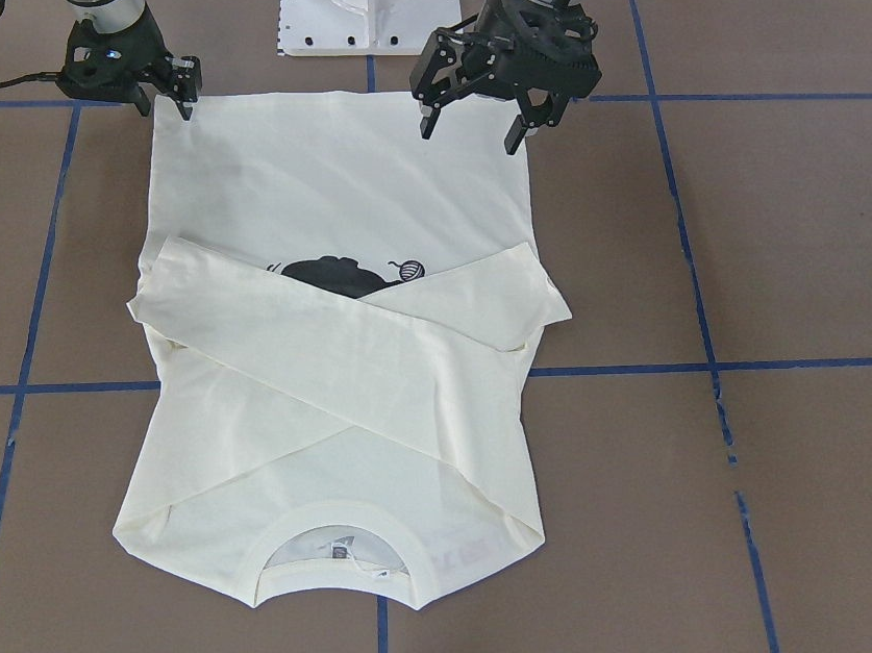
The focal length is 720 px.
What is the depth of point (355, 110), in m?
0.981
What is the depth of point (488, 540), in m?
0.756
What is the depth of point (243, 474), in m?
0.778
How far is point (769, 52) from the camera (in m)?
1.066
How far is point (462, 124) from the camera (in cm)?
98.6
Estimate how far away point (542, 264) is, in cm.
89.9
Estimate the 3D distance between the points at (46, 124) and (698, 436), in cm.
91.6
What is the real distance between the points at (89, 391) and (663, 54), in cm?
89.9
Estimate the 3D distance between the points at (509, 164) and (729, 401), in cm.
40.3
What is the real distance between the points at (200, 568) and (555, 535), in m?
0.371
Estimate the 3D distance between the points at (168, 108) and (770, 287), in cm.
82.0
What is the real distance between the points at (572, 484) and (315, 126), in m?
0.564
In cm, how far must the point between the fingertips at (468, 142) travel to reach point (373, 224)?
22.6
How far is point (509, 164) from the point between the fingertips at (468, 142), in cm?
24.6
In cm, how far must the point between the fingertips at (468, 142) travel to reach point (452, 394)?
28.1
